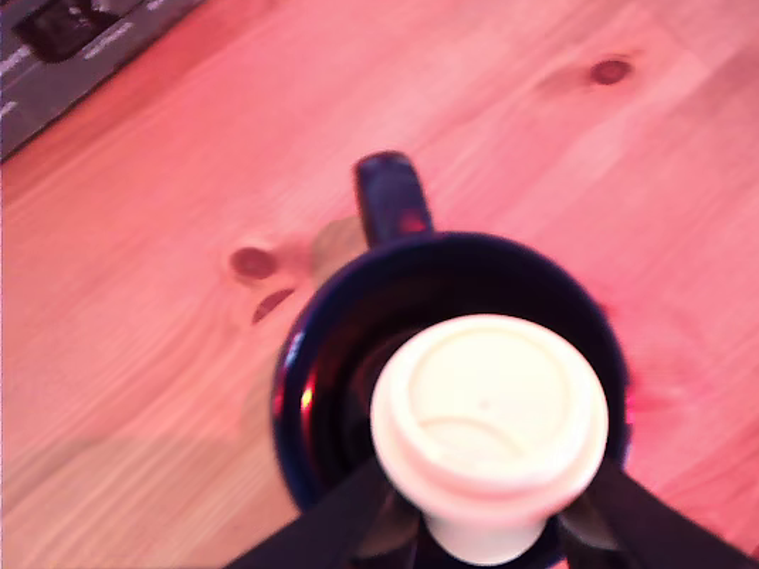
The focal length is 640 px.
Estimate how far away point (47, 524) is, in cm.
21.7
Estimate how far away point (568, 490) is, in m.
0.091
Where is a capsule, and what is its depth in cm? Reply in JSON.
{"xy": [491, 416], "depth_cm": 9.4}
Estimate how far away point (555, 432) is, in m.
0.092
